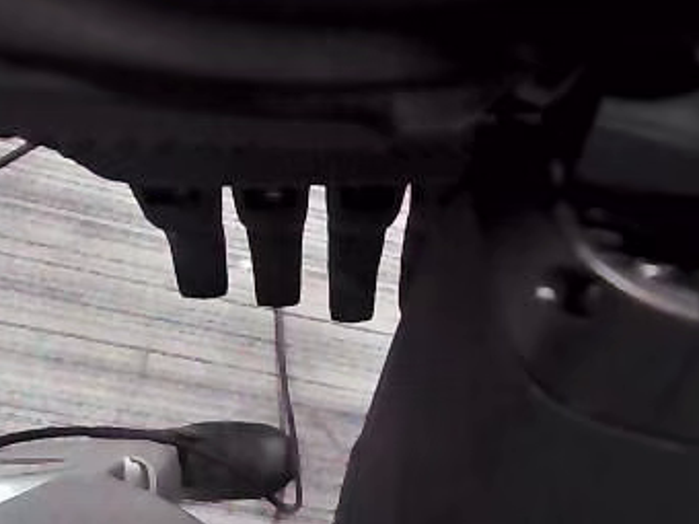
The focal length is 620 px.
Give me the depth of the surface at (572, 218).
(a) 0.8 in
(b) 1.8 in
(c) 1.2 in
(d) 2.9 in
d
Now find how far the surface at (572, 218) is from the surface at (603, 292). [inches]
0.4 in.
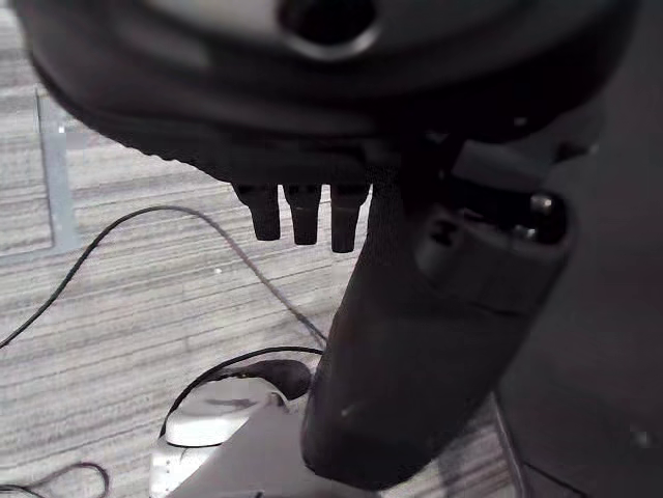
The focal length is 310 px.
Give me the depth of the surface at (409, 366).
(a) 1.3 in
(b) 12.0 in
(c) 2.7 in
(d) 5.7 in
c
Now find how far the surface at (203, 160) is from the surface at (409, 366).
(a) 4.2 in
(b) 2.5 in
(c) 7.1 in
b
